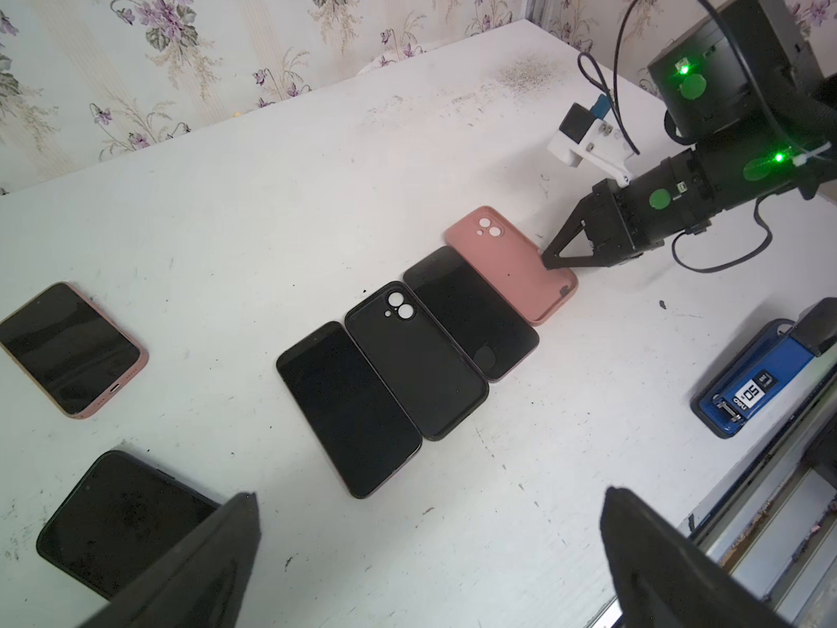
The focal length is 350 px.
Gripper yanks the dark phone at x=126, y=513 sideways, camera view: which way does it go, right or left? right
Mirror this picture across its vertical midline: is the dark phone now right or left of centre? right
